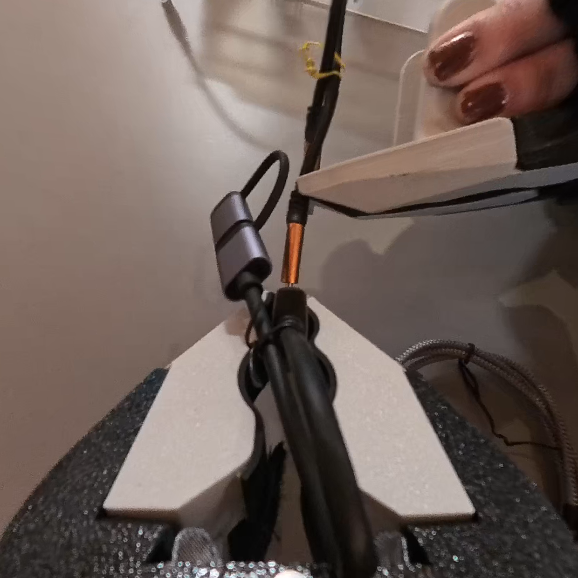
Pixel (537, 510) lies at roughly 0.060m from the camera.
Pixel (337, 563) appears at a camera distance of 0.053m.
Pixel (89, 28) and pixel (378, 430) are 0.359m apart.
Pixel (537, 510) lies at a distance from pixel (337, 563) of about 0.036m.
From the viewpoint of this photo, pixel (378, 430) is 0.075m away.
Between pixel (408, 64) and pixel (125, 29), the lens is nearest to pixel (408, 64).
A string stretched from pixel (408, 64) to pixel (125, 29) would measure 0.251m.
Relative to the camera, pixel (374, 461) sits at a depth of 0.068m.
